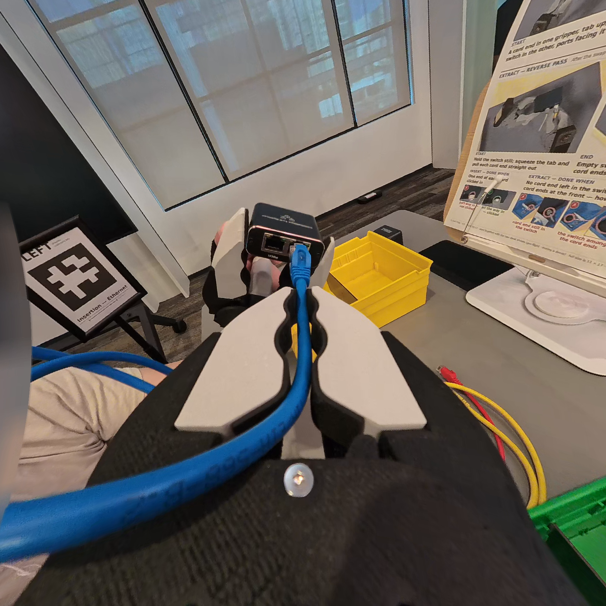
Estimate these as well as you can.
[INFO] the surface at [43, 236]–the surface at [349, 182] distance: 2925 mm
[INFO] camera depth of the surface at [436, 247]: 649 mm
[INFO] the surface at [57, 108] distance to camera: 1925 mm
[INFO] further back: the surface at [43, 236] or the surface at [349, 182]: The surface at [349, 182]
